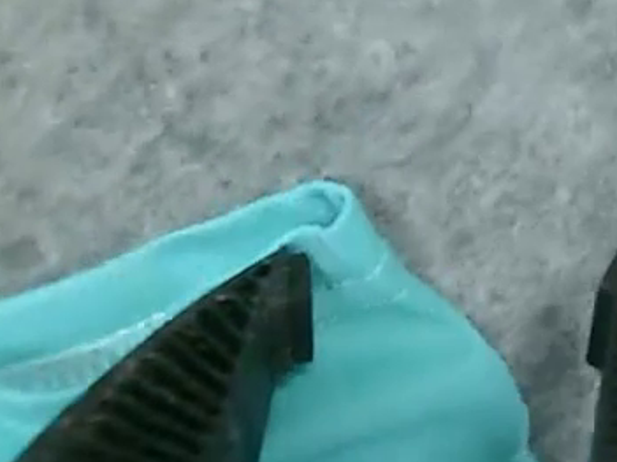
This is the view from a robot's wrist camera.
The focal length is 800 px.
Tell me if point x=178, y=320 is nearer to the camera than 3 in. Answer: no
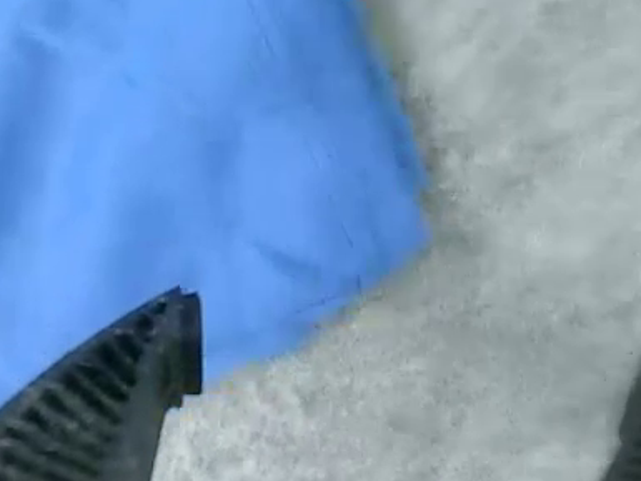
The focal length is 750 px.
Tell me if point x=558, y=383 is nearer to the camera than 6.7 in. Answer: no
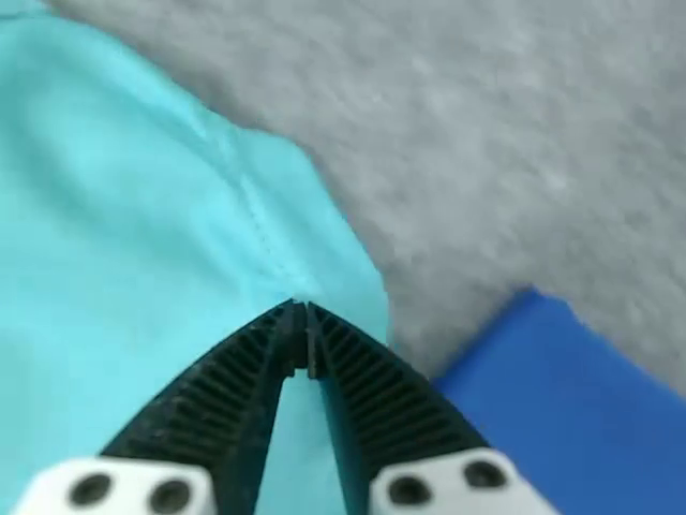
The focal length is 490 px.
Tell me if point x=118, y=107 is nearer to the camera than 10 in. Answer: yes
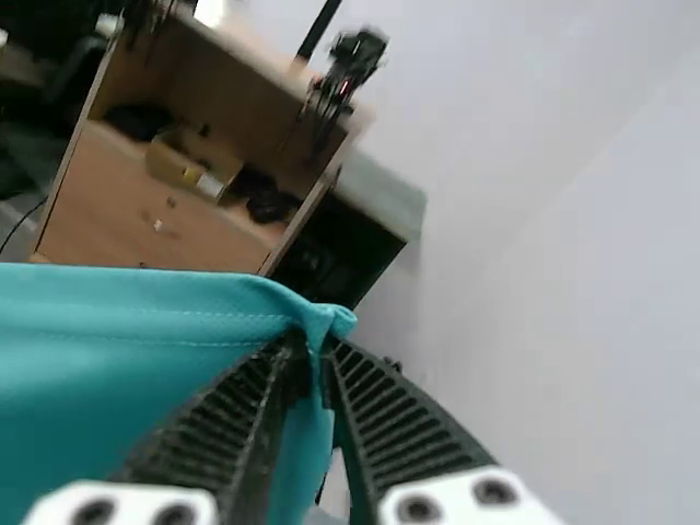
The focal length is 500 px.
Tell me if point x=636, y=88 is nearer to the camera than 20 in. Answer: no
